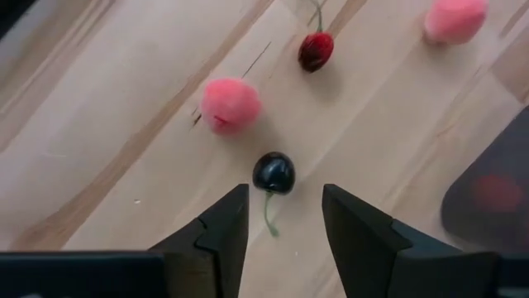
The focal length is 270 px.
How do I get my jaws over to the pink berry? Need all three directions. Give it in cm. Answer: Left: 2.9 centimeters, up: 3.1 centimeters, forward: 3.9 centimeters.
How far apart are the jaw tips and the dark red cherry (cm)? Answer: 8.9 centimeters.
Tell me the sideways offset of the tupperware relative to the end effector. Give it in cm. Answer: Right: 14.0 centimeters.
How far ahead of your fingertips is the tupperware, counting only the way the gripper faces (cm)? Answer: 5.9 centimeters.
